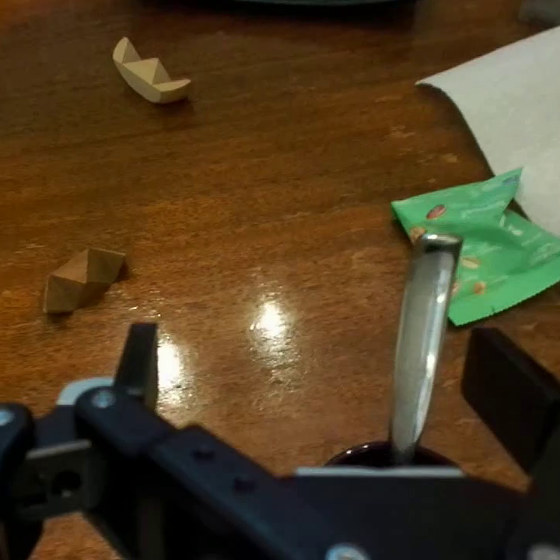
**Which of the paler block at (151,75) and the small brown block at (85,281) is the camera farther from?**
paler block

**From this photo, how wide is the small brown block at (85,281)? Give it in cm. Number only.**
2.9

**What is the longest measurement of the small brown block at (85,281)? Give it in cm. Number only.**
5.9

